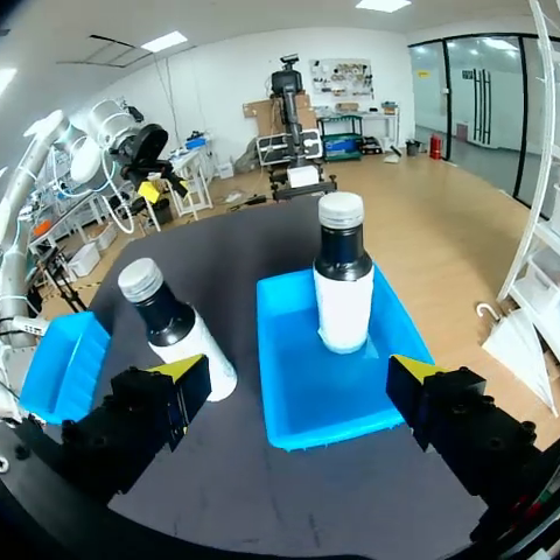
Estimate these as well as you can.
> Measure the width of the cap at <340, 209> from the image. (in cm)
3.8 cm
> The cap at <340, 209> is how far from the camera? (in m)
0.200 m
